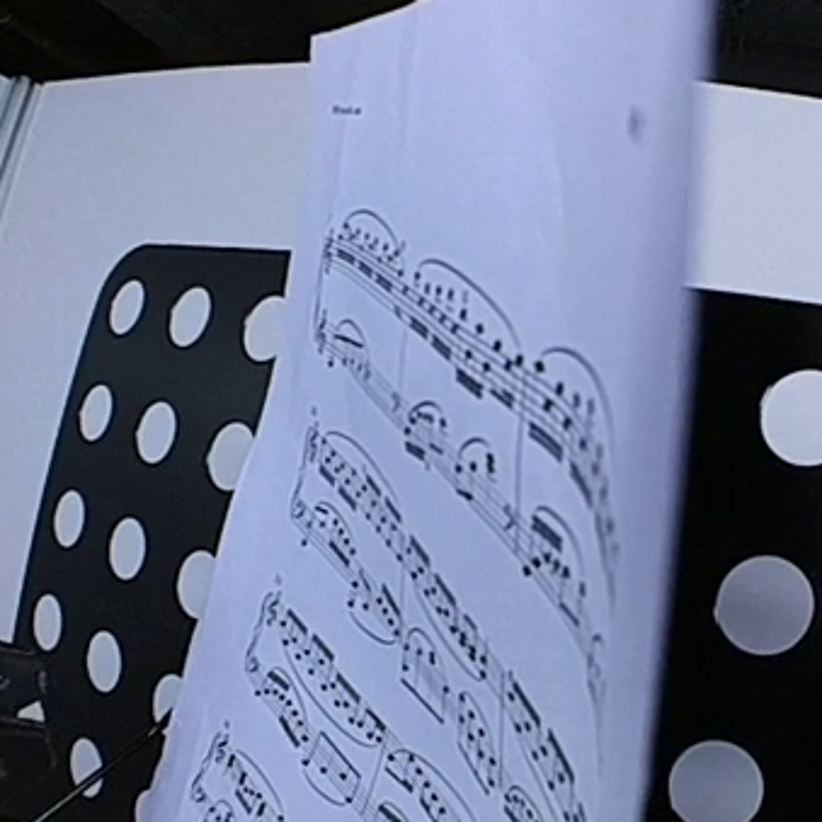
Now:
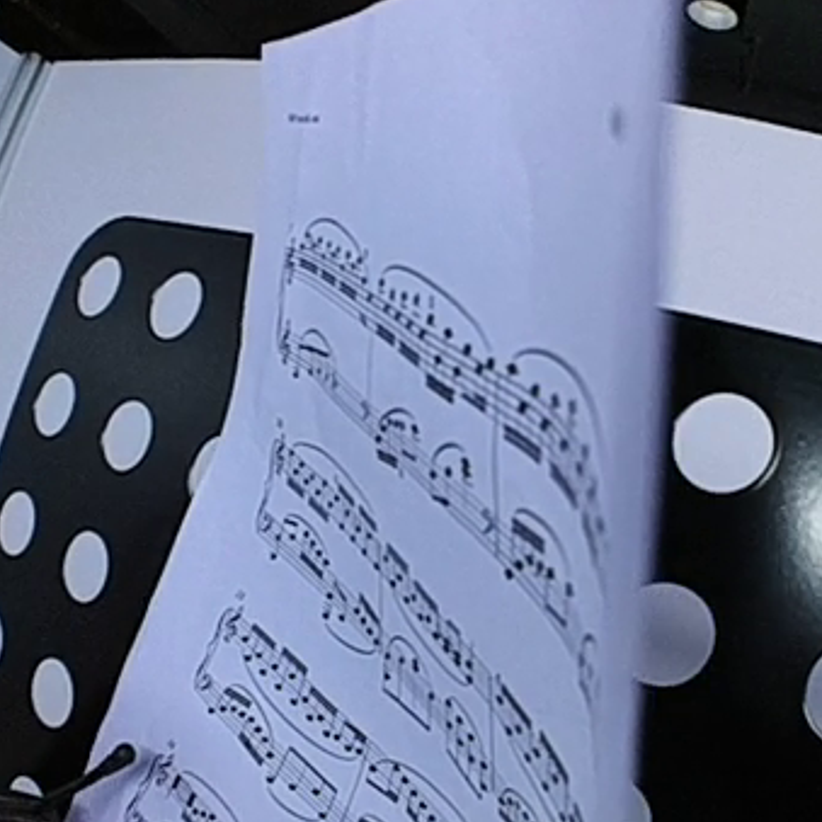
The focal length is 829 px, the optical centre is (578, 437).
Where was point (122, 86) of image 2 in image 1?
[110, 100]
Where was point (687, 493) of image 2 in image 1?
hidden
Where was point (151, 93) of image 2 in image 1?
[139, 105]
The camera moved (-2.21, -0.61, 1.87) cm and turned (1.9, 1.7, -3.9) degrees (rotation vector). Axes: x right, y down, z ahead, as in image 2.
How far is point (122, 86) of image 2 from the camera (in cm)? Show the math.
In image 1: (110, 100)
Lens distortion: too large to triangulate
Depth by eye ≈ 66.4 cm
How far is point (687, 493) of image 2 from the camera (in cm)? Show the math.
In image 1: hidden, so can't triangulate
Depth by eye ≈ 16.6 cm
